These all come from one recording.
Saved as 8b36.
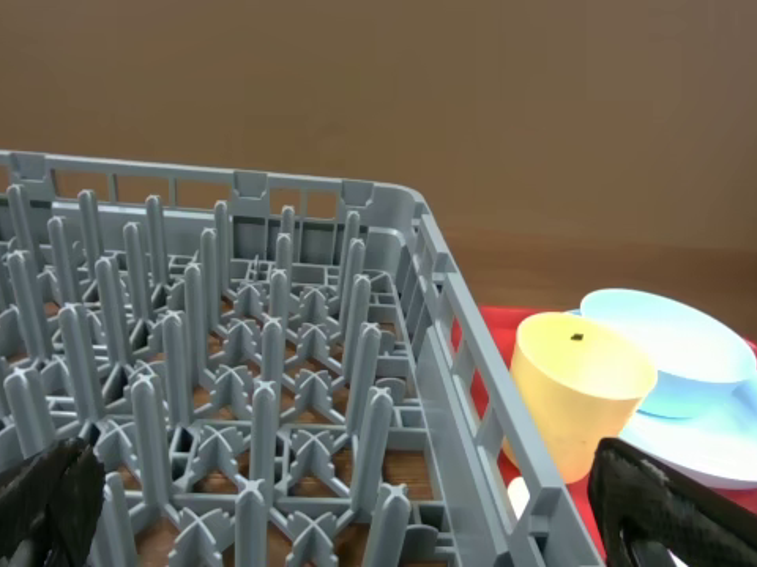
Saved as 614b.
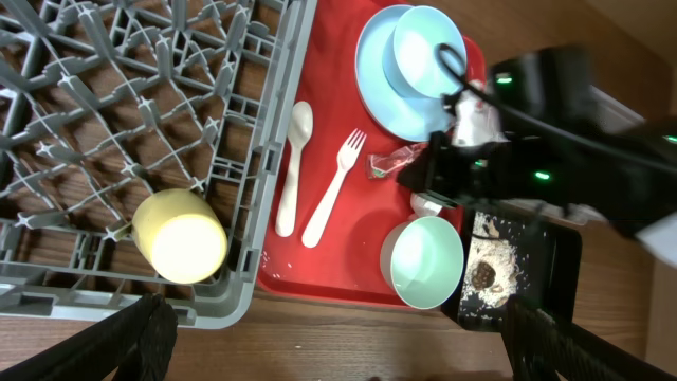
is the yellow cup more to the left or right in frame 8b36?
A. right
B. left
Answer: A
